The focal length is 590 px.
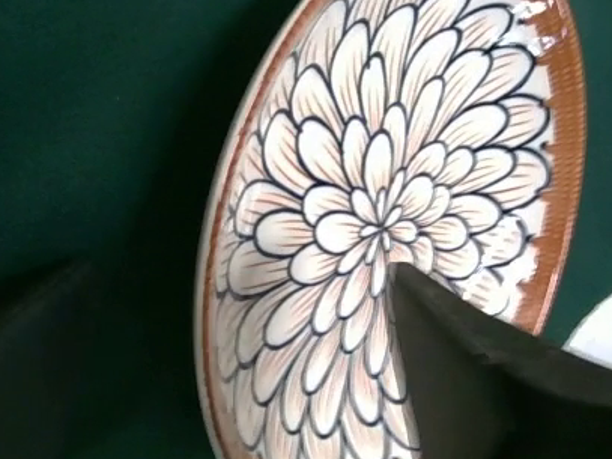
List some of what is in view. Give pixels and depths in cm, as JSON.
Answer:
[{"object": "placemat", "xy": [14, 21], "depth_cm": 11.9}, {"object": "plate", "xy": [390, 217], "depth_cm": 22.4}]

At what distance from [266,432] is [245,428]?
0.012 meters

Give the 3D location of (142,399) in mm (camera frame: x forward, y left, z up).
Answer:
(170, 48, -49)

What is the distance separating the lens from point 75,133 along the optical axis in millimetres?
136

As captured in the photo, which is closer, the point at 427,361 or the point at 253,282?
the point at 427,361

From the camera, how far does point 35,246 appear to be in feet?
0.445

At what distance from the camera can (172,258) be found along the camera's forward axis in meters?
0.165

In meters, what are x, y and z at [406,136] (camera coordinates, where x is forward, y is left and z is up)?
(0.219, -0.037, 0.034)

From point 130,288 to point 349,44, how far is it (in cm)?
9.8

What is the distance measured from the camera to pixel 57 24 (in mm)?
126

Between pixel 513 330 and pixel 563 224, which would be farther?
pixel 563 224

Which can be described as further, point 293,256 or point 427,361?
point 293,256

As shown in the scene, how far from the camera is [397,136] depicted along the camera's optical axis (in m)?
0.216

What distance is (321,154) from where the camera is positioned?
0.190 m

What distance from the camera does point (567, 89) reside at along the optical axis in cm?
24.8

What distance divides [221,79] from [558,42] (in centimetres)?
14.2

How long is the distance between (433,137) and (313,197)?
2.53 inches

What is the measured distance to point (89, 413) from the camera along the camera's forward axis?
0.158 metres
